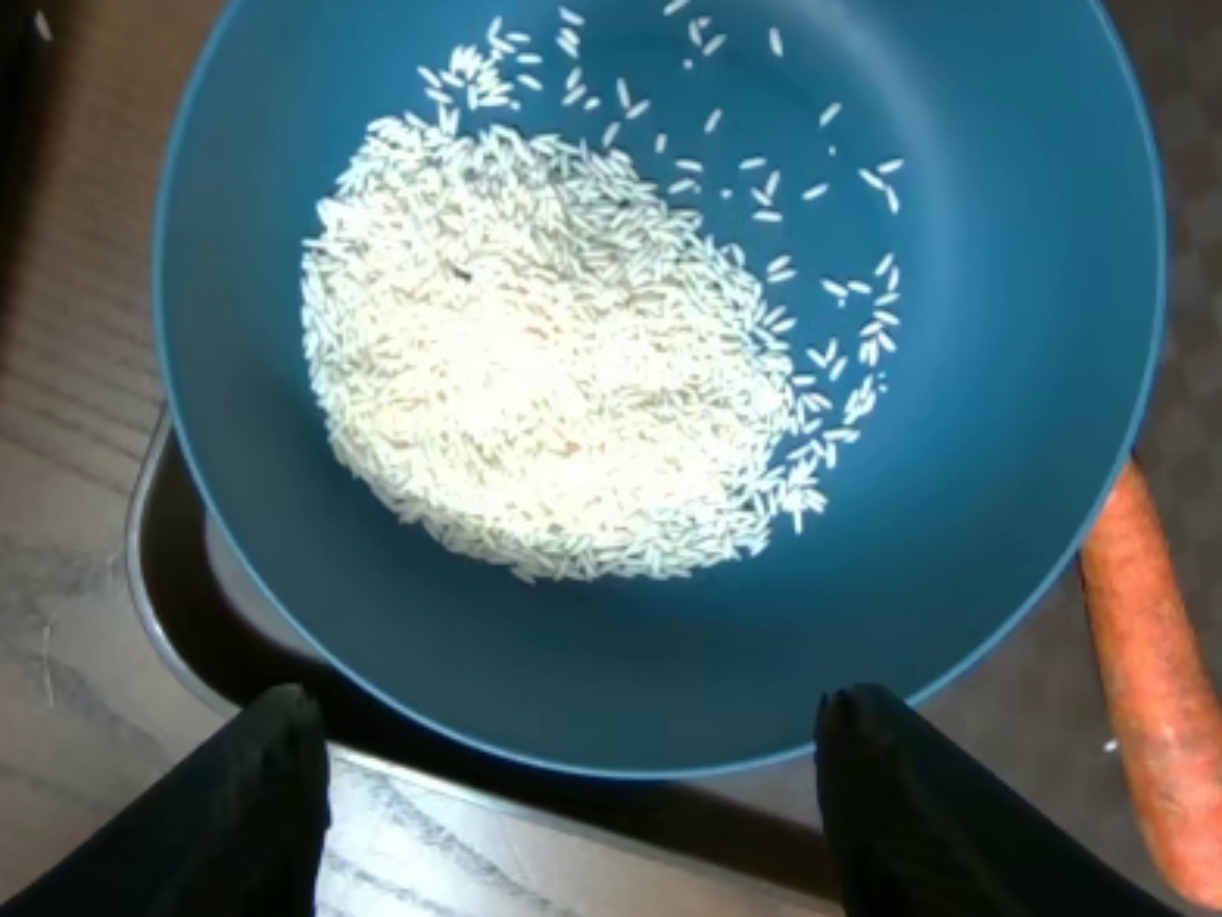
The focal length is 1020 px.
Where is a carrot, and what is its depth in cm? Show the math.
Location: (1179, 753)
Edges: (1112, 710), (1206, 678)
Size in the image = √((1206 − 1112)² + (710 − 678)²) = 99 px
Real size ≈ 2.4 cm
Depth = focal length × real size / size in the image = 1020 × 2.4 / 99 = 24.7 cm
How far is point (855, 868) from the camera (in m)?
0.09
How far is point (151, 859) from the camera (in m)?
0.06
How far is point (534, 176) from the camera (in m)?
0.23
